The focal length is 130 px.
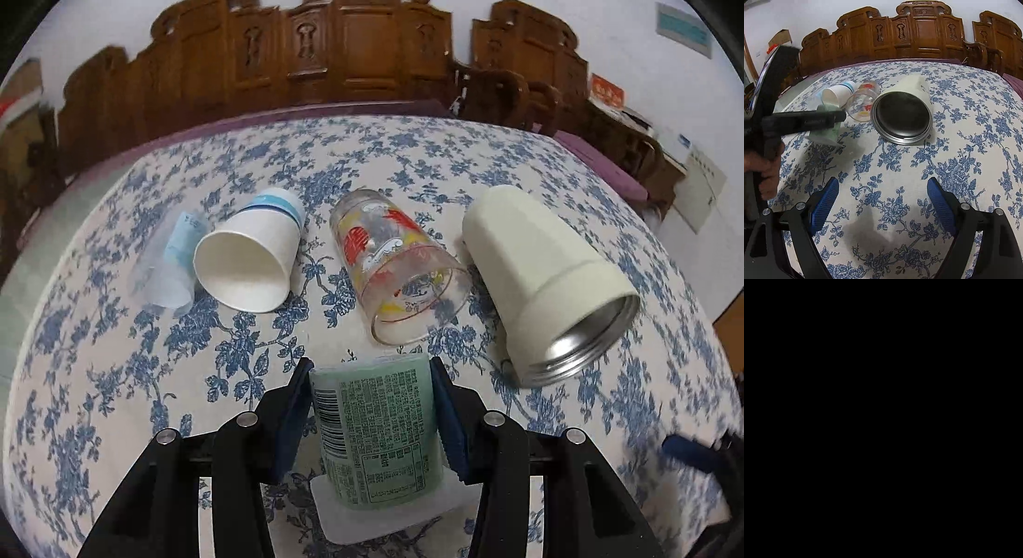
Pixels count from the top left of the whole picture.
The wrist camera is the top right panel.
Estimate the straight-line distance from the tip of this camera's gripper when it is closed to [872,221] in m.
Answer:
0.059

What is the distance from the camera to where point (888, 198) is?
0.156m

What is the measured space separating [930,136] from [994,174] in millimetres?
127

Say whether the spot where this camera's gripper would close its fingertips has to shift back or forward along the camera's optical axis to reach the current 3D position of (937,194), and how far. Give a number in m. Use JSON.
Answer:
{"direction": "back", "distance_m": 0.032}

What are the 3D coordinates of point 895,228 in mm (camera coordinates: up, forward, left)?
(-102, 127, -14)

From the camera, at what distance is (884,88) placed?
14.84 inches

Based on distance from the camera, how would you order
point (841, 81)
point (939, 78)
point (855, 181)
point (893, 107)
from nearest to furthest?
point (855, 181), point (893, 107), point (939, 78), point (841, 81)

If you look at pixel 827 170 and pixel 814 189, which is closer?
pixel 814 189

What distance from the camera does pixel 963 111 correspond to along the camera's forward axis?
0.247m

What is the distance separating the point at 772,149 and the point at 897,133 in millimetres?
183

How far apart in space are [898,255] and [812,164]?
20.4cm

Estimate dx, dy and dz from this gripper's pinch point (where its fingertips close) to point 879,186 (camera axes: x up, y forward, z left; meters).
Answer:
(-0.021, 0.043, 0.007)

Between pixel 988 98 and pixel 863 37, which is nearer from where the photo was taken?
pixel 988 98

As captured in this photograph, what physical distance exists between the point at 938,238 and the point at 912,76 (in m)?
0.266

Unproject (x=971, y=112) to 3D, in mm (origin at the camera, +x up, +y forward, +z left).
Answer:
(61, 241, -194)

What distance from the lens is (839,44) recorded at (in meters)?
1.198

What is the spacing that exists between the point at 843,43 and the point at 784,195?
1.589 m

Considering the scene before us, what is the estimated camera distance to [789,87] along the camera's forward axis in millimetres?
1329

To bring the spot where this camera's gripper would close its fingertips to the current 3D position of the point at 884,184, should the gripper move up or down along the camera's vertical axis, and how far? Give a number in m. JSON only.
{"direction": "down", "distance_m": 0.019}

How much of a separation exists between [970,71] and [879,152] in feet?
1.772

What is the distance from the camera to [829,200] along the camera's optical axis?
0.301 ft

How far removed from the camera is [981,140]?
18.7 centimetres

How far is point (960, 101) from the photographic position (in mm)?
275

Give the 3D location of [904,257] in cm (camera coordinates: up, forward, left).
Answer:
(-12.9, 10.0, -2.3)

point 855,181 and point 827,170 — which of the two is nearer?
point 855,181

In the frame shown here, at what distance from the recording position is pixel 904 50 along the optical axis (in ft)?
3.423

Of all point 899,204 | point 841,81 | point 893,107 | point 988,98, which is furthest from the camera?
point 841,81
